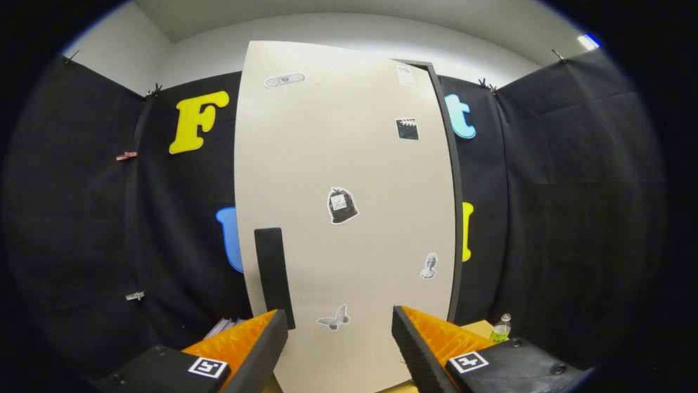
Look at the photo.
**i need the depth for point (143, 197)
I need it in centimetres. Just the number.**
64.9

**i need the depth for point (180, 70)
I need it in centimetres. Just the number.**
76.8

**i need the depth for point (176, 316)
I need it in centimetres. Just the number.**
61.2

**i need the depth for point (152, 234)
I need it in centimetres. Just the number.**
64.9

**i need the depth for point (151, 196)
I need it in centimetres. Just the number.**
65.4

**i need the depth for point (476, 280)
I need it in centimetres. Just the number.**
90.1

